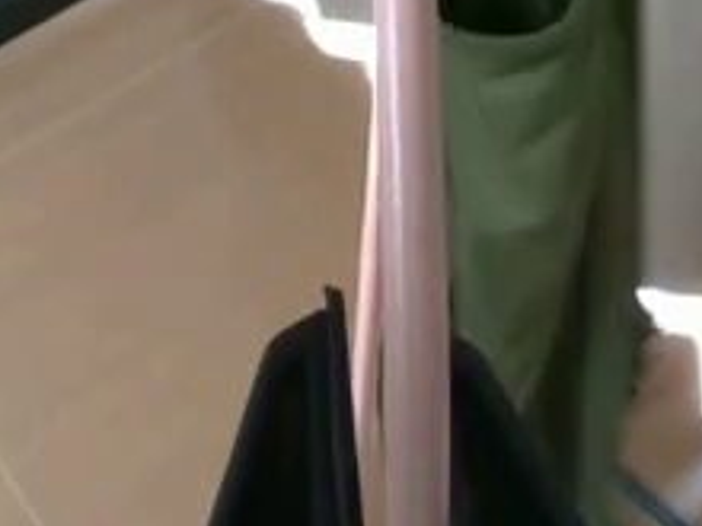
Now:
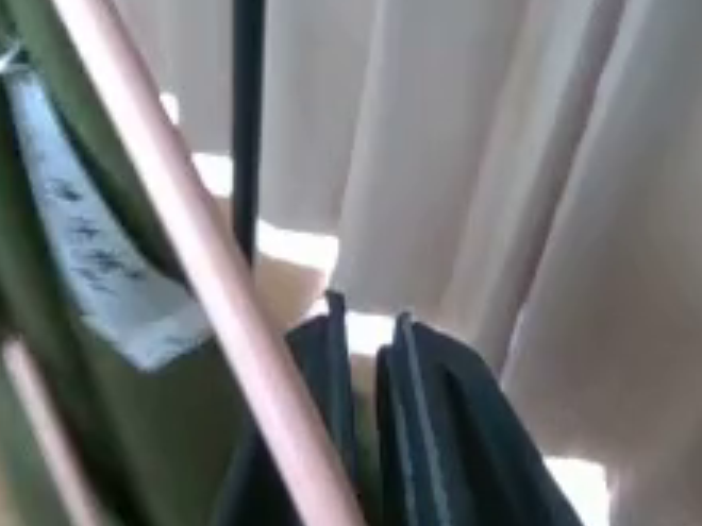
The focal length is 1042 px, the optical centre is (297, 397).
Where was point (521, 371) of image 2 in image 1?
out of view
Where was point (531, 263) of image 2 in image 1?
out of view
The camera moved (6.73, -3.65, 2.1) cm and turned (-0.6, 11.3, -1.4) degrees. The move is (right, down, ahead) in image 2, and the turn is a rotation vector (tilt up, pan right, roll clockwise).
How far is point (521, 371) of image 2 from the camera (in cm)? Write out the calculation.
In image 1: out of view, so can't triangulate
Estimated depth: about 112.6 cm
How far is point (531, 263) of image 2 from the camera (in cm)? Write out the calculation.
In image 1: out of view, so can't triangulate
Estimated depth: about 100.9 cm
